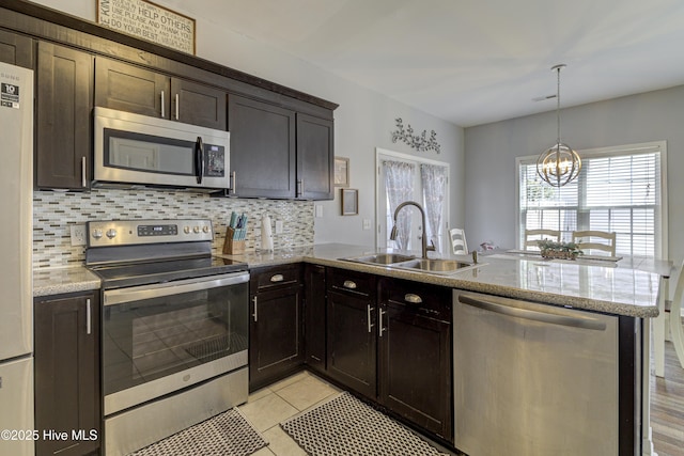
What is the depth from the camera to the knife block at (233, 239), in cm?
255.1
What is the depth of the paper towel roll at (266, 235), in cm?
277.5
